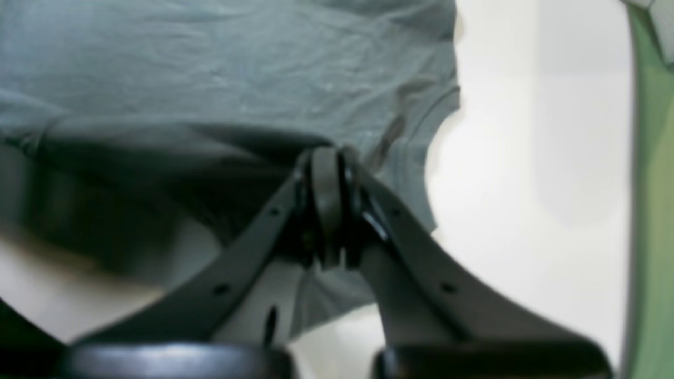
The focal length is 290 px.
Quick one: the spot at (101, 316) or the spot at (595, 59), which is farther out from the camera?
spot at (595, 59)
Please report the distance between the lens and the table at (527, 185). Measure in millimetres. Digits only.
262
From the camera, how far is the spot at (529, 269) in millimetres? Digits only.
238
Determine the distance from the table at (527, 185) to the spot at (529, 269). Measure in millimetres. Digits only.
75
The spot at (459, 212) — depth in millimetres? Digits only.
253
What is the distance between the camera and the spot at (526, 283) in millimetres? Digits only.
234
